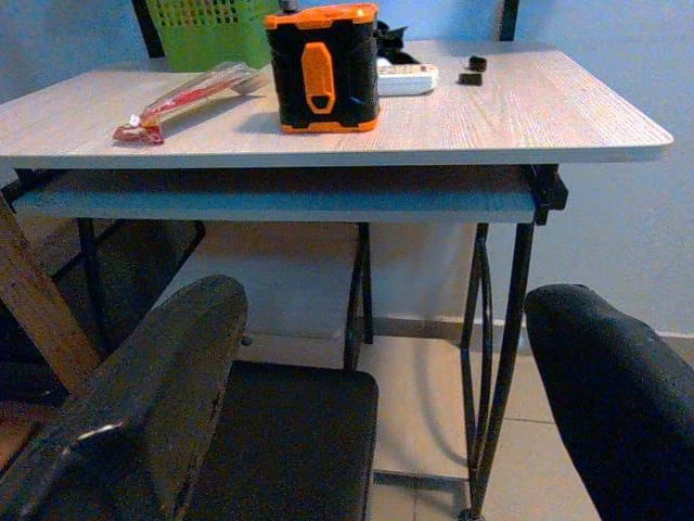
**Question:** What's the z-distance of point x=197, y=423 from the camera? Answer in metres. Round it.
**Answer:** Depth: 0.07 m.

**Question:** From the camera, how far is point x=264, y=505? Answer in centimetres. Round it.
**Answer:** Close to 45 cm.

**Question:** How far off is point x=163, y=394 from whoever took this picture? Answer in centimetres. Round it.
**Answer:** I'd say 6 cm.

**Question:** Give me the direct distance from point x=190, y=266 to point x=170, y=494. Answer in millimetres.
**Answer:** Straight line: 848 mm.

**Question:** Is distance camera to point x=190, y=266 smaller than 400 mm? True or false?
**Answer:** false

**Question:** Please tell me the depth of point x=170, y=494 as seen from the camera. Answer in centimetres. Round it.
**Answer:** 6 cm, roughly.

